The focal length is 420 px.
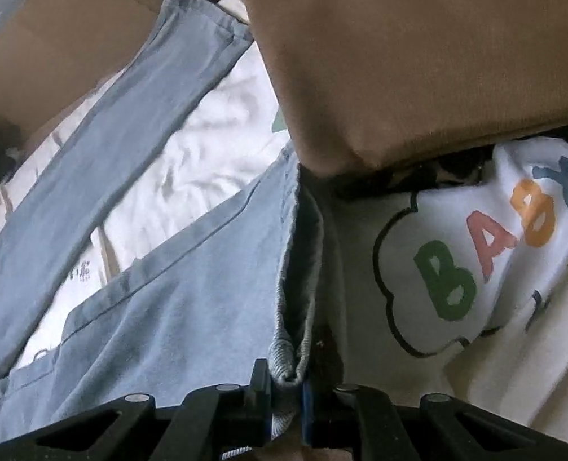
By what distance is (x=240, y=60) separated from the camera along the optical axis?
0.423 m

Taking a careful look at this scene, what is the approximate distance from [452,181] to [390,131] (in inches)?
1.89

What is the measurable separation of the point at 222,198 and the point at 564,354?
0.276 metres

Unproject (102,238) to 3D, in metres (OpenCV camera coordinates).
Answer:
(-0.203, 0.006, 0.437)

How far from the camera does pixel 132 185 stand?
1.461ft

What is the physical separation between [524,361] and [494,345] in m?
0.019

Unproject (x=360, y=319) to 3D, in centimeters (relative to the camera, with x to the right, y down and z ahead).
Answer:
(4.7, 5.4, 24.7)

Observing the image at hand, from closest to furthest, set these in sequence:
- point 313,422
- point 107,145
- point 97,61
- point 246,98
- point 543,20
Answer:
point 313,422 < point 543,20 < point 246,98 < point 107,145 < point 97,61

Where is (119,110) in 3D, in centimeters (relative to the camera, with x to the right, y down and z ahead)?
(-22.6, -17.0, 53.2)

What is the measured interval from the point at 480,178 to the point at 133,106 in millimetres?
441

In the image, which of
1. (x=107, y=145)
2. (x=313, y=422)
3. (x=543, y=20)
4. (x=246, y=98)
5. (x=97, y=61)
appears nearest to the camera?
(x=313, y=422)

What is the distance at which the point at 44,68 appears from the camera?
2.066 ft

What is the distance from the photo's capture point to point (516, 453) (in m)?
0.057

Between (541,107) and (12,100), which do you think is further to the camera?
(12,100)

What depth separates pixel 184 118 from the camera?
1.426 feet

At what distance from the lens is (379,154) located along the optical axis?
23.7 centimetres

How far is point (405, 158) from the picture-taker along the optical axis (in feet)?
0.766

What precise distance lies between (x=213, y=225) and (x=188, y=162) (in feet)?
0.401

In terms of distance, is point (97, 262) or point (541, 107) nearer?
point (541, 107)

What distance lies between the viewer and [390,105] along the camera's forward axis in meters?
0.229

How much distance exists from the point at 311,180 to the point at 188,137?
0.676 ft

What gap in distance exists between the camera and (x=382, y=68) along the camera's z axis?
0.227 m
